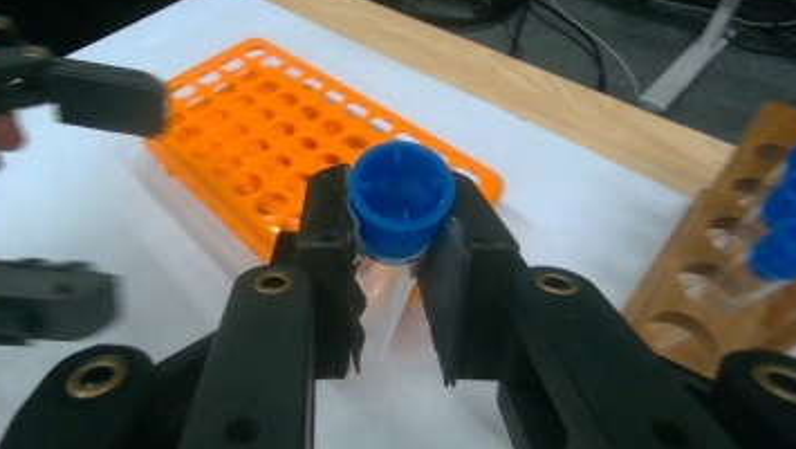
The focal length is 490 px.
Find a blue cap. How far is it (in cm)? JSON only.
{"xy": [402, 196], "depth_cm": 9.6}
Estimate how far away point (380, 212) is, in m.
0.099
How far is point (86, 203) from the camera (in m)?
0.356
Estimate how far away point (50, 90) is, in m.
0.167
